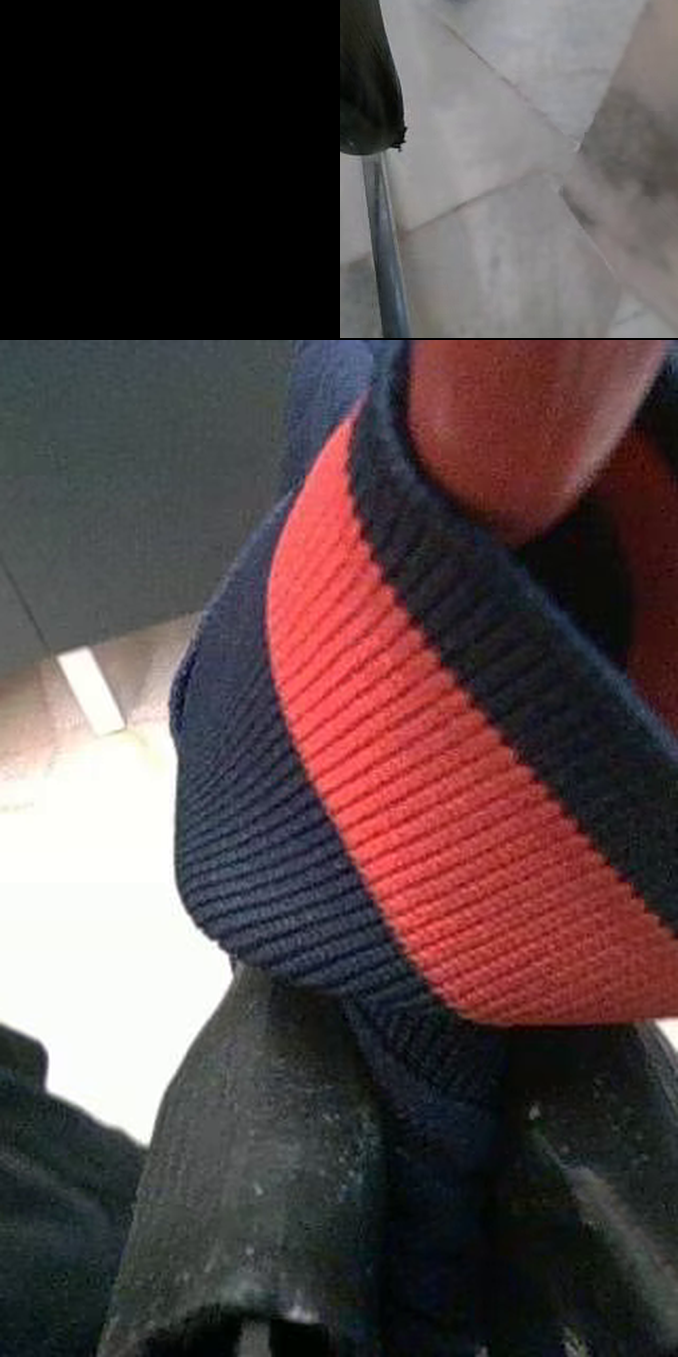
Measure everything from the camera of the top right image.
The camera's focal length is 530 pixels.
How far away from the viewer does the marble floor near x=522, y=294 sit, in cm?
63.4 cm
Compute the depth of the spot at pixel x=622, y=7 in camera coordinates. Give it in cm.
61.5 cm
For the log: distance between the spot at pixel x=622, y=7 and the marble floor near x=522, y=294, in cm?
36.0 cm
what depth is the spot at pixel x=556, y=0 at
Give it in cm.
60.8 cm
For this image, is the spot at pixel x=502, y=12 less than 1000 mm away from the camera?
yes
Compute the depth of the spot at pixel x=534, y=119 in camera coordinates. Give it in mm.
617 mm
